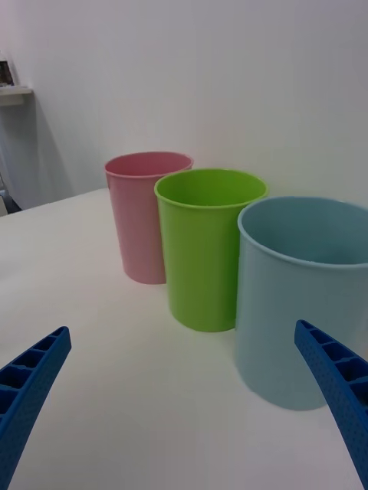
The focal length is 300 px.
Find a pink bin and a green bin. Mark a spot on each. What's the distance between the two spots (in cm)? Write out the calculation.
Pink bin: at (141, 223), depth ≈ 52.3 cm
Green bin: at (202, 253), depth ≈ 40.5 cm
Gap across the image ≈ 10.9 cm
Depth gap = 52.3 - 40.5 = 11.8 cm
Straight-line distance = √(gap across the image² + depth gap²) = √(10.9² + 11.8²) = 16.1 cm
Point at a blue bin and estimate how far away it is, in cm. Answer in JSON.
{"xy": [294, 306], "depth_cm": 29.0}
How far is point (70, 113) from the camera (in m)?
1.118
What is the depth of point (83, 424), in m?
0.363
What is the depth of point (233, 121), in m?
0.564
